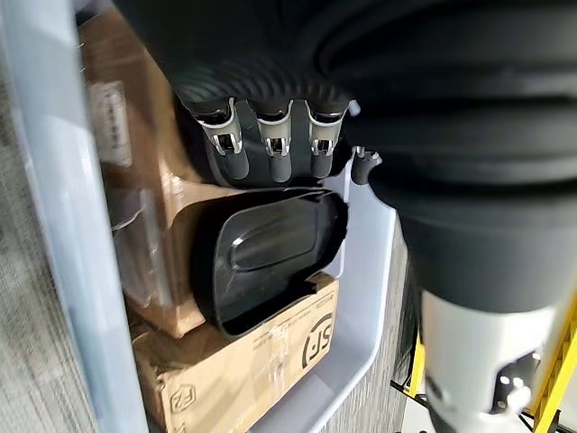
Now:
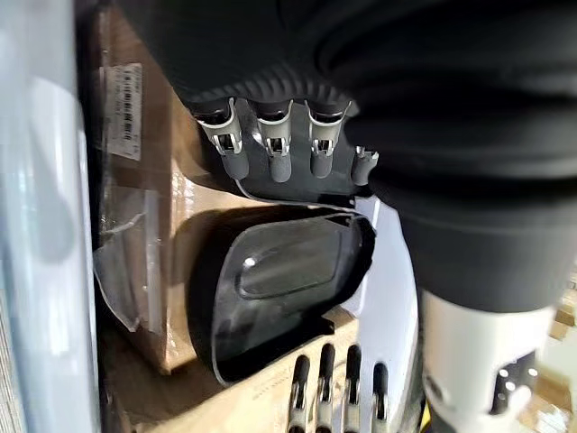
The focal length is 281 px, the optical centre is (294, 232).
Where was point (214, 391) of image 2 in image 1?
[222, 344]
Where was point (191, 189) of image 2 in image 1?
[180, 186]
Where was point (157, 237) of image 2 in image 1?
[156, 229]
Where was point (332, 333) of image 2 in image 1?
[315, 293]
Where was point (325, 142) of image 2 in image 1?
on the gripper
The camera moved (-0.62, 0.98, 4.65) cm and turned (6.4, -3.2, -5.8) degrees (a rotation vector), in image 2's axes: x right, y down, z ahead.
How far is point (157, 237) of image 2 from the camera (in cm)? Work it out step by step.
In image 1: (156, 229)
Lens distortion: small
Corrected for the turn = (156, 229) rotated by (-6.4, 3.2, 5.8) degrees = (174, 247)
Parallax in x = 174 − 157 = 17 px
Pixels from centre = 174 − 294 = -120 px
Depth = (focal length × move right − pixels from centre × move ahead) ÷ parallax = (281 × (-0.62) − (-120) × 4.65) ÷ 17 = (-174.22 − (-558)) ÷ 17 = 383.78 ÷ 17 = 22.6 cm
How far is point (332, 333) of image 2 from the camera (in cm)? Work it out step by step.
In image 1: (315, 293)
Lens distortion: small
Corrected for the turn = (315, 293) rotated by (-6.4, 3.2, 5.8) degrees = (324, 330)
Parallax in x = 324 − 332 = -8 px, too small to triangulate
Depth ≈ 37.4 cm
